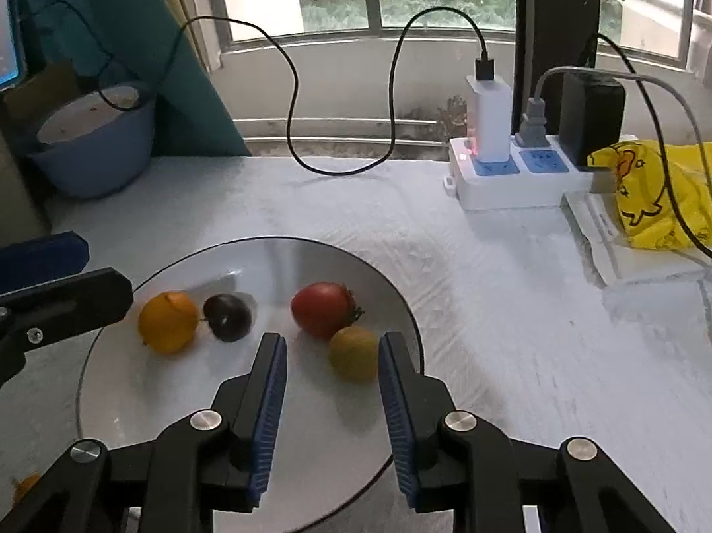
(1) Which is closer to where the photo was taken from, the power strip at [509, 176] or the red tomato at [323, 311]?
Solution: red tomato
(2) Which is closer to where the photo was taken from, the blue basin at [98, 148] or the dark plum at [228, 318]?
Solution: dark plum
(3) How wide is the dark plum at [228, 318] from the gripper's point of view? [centimetres] Digits only.
Solution: 2.5
(4) Estimate the camera's range to the yellow bag at [680, 196]. [centimetres] Digits only.
Solution: 17.1
(5) Compute the norm of the vector from the power strip at [509, 176] to the blue basin at [98, 148]. [centimetres] Digits only.
Solution: 34.6
(6) Camera distance of the white plate at [313, 455]? [centimetres] Digits only.
Solution: 16.4
